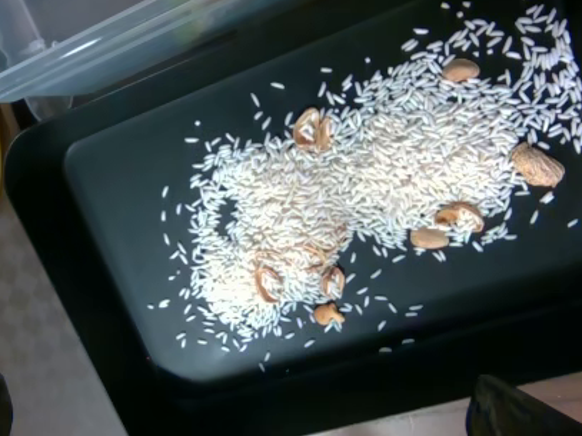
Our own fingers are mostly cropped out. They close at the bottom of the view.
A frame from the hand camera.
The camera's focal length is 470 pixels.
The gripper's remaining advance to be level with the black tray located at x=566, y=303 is 0.133 m.
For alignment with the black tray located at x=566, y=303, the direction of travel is right.
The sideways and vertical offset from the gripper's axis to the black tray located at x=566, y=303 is 0.171 m to the right and 0.055 m down.
